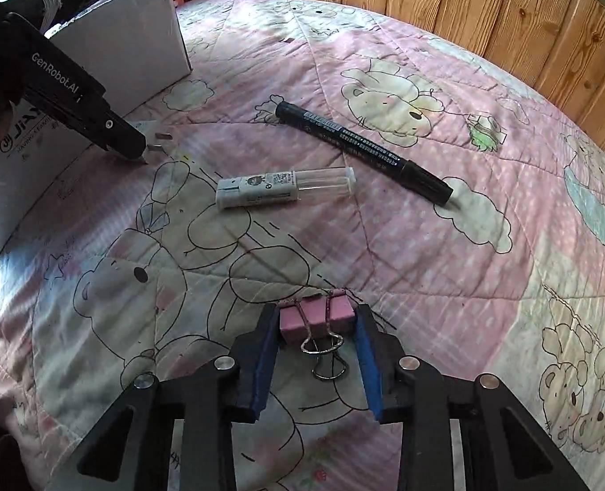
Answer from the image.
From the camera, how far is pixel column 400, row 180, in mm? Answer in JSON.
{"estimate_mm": 154}
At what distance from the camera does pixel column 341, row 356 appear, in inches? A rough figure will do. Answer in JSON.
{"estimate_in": 5}
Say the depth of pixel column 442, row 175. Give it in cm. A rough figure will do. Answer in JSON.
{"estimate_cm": 16}
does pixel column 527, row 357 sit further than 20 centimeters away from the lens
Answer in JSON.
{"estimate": false}
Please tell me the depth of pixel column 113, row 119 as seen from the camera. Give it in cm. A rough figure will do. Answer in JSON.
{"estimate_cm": 12}
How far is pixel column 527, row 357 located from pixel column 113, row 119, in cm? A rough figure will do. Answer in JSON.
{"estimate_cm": 28}
